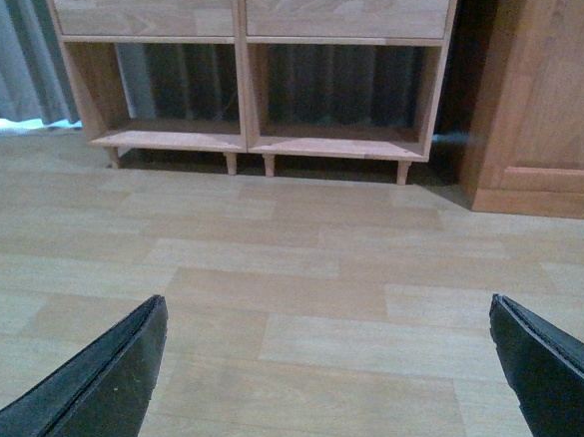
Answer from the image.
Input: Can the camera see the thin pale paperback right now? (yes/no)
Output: No.
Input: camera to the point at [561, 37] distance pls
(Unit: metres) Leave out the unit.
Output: 0.929
